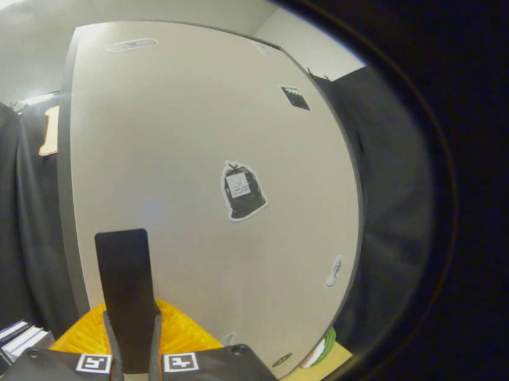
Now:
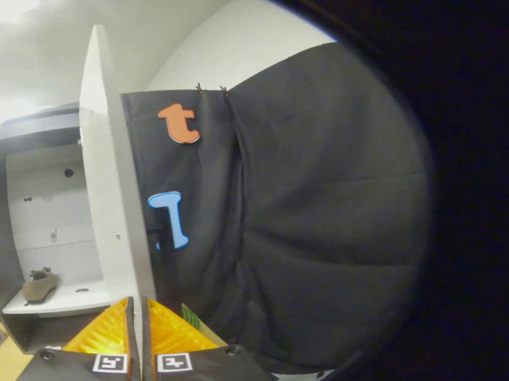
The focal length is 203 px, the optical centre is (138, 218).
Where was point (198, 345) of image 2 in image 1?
on the gripper
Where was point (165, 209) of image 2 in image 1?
hidden
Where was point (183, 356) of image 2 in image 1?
on the gripper
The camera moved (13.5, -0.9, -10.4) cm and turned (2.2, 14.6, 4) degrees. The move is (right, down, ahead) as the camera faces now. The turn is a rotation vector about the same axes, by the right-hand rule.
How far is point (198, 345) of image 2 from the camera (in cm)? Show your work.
Match in image 1: it moves with the camera, so can't triangulate
Estimated depth ~ 7.3 cm
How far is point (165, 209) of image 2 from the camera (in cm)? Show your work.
Match in image 1: hidden, so can't triangulate
Estimated depth ~ 96.7 cm
